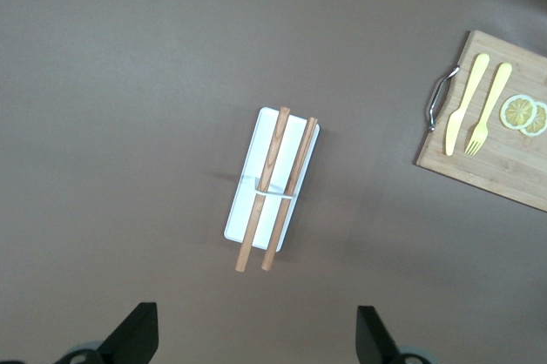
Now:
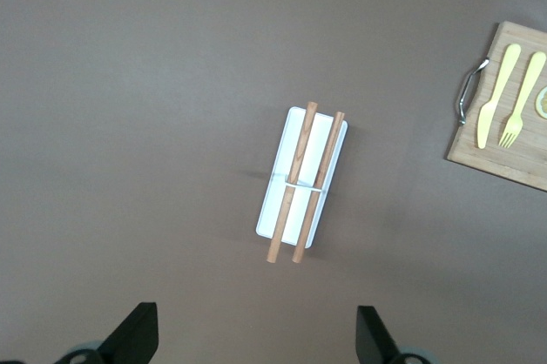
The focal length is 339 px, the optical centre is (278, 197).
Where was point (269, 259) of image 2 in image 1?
[238, 269]
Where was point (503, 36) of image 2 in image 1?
[473, 45]
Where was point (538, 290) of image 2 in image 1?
[494, 289]
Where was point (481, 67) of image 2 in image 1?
[451, 75]
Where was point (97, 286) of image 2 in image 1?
[52, 292]
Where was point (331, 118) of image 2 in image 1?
[303, 122]
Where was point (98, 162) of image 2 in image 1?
[52, 160]
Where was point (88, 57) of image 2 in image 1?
[36, 43]
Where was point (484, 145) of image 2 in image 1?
[452, 152]
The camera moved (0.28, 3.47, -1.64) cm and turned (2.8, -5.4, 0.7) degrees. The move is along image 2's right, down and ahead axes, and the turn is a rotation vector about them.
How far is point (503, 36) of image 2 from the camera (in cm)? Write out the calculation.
Match in image 1: (473, 45)
Lens distortion: small
Corrected for the turn = (473, 45) rotated by (-2.8, 5.4, -0.7) degrees = (511, 53)
Shift in y = 53 - 36 = 17 px
Pixels from centre = 53 - 197 = -144 px
Depth = (focal length * move down - pixels from centre * move ahead) / shift = (339 * 3.47 - (-144) * (-1.64)) / 17 = (1176.33 - 236.16) / 17 = 940.17 / 17 = 55.3 cm
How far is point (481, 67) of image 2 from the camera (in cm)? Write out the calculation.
Match in image 1: (451, 75)
Lens distortion: small
Corrected for the turn = (451, 75) rotated by (-2.8, 5.4, -0.7) degrees = (489, 85)
Shift in y = 85 - 67 = 18 px
Pixels from centre = 85 - 197 = -112 px
Depth = (focal length * move down - pixels from centre * move ahead) / shift = (339 * 3.47 - (-112) * (-1.64)) / 18 = (1176.33 - 183.68) / 18 = 992.65 / 18 = 55.1 cm
